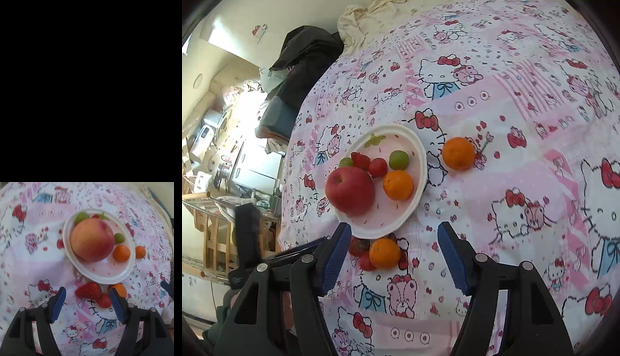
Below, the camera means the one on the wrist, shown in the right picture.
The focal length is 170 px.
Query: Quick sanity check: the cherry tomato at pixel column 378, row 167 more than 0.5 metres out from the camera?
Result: No.
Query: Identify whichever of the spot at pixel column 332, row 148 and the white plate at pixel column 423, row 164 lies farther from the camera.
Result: The farther one is the spot at pixel column 332, row 148.
